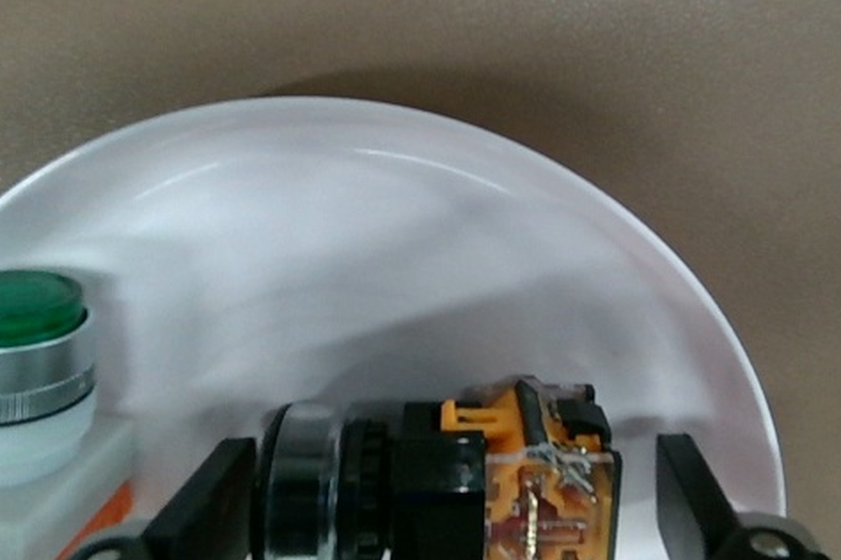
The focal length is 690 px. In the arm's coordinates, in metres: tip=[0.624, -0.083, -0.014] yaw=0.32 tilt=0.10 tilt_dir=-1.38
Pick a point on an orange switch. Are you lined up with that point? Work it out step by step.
Orange switch: at (435, 509)
Spot straight below the gripper: (457, 449)
Gap right in the picture ≈ -0.001 m
Gap up in the picture ≈ 0.009 m, after correcting for the viewing angle (in raw pixels, the point is below the landing spot)
Picture right, in the arm's axes = (cos(yaw), sin(yaw)) = (cos(0.32), sin(0.32)) = (0.949, 0.315)
Picture up, in the arm's axes = (-sin(yaw), cos(yaw)) = (-0.315, 0.949)
Move = gap right · picture right + gap up · picture up = -0.001 · (0.949, 0.315) + 0.009 · (-0.315, 0.949) = (-0.004, 0.008) m
Target = tip + move = (0.624, -0.083) + (-0.004, 0.008) = (0.620, -0.075) m
Length of the move = √((-0.004)² + 0.008²) = 0.009 m
Lined up (within 0.02 m)? 0.009 < 0.02, so yes
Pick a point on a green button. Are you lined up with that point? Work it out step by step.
Green button: at (6, 357)
Spot straight below the gripper: (457, 449)
Gap right in the picture ≈ -0.077 m
Gap up in the picture ≈ 0.040 m
Picture right, in the arm's axes = (cos(yaw), sin(yaw)) = (cos(0.32), sin(0.32)) = (0.949, 0.315)
Picture up, in the arm's axes = (-sin(yaw), cos(yaw)) = (-0.315, 0.949)
Move = gap right · picture right + gap up · picture up = -0.077 · (0.949, 0.315) + 0.040 · (-0.315, 0.949) = (-0.086, 0.014) m
Target = tip + move = (0.624, -0.083) + (-0.086, 0.014) = (0.538, -0.069) m
Length of the move = √((-0.086)² + 0.014²) = 0.087 m
Lined up (within 0.02 m)? 0.087 ≥ 0.02, so no
